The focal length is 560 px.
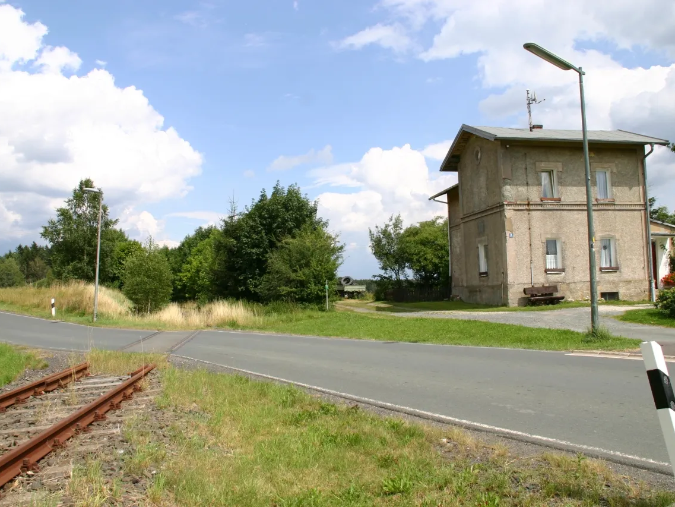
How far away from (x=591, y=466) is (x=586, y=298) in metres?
25.9

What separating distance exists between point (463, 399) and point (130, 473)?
5245 mm

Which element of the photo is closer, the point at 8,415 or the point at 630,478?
the point at 630,478

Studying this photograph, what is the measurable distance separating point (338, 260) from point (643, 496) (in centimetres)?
2634

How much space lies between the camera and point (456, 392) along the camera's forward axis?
906 centimetres

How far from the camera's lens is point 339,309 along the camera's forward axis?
106 ft

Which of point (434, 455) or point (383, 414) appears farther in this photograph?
point (383, 414)

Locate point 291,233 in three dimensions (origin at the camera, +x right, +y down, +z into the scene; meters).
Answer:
(-2.97, -1.27, 36.31)

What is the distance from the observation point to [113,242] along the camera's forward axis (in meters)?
63.0

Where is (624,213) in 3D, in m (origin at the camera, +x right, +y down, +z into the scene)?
(15.08, -2.09, 29.82)

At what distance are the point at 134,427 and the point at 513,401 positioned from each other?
5234mm

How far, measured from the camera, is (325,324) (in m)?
24.3

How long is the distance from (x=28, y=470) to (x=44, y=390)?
528 cm

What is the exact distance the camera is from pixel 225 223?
3789cm

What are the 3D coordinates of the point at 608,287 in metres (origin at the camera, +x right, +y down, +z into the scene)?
(13.85, 1.76, 29.04)

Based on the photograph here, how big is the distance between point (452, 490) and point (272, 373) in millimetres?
7582

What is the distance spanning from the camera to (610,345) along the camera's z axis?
1389 centimetres

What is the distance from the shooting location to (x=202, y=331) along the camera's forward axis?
23.6 metres

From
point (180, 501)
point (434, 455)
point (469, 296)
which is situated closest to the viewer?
point (180, 501)

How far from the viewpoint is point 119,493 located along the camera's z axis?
13.9ft

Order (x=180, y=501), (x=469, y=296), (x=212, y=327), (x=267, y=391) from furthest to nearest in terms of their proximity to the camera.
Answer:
(x=469, y=296) > (x=212, y=327) > (x=267, y=391) > (x=180, y=501)

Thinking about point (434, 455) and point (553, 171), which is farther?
point (553, 171)

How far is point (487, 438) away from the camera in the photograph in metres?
6.38
